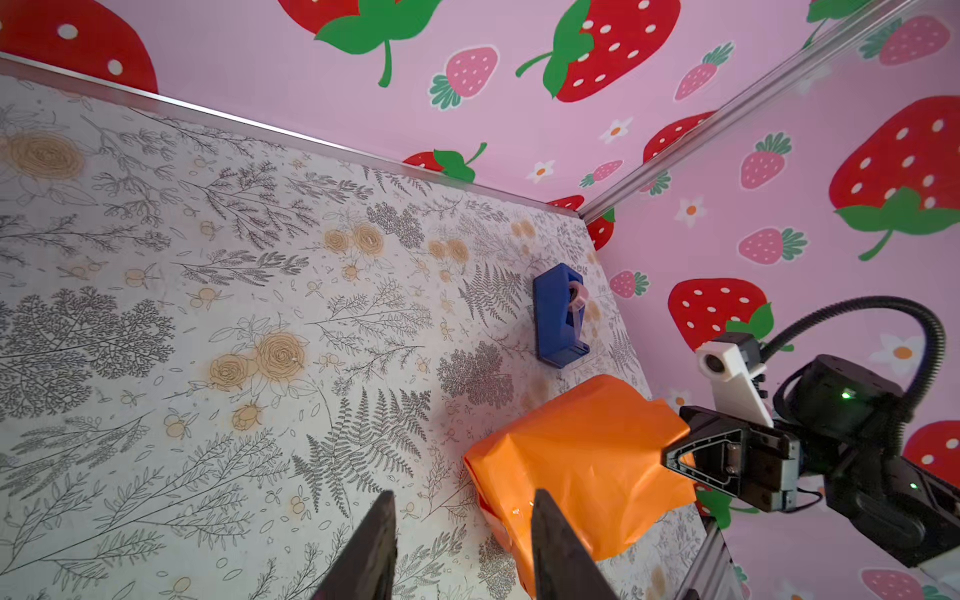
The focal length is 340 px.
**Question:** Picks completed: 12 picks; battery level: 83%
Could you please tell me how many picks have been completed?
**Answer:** So far, 12 picks have been completed.

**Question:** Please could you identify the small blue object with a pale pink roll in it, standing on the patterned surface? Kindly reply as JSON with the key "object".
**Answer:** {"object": "tape dispenser"}

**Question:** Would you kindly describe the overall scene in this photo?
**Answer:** A table surface printed with ferns, branches and flowers is bordered by pink panels decorated with strawberries and daisies. A folded, shiny orange item and a small blue object rest on the surface. A black robotic arm with a gripper reaches in from the right, and dark gripper fingers show at the bottom edge.

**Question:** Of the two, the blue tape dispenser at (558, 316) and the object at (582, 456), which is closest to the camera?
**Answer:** The object at (582, 456)

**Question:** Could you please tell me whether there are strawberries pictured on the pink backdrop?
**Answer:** Yes, the pink backdrop is decorated with strawberries.

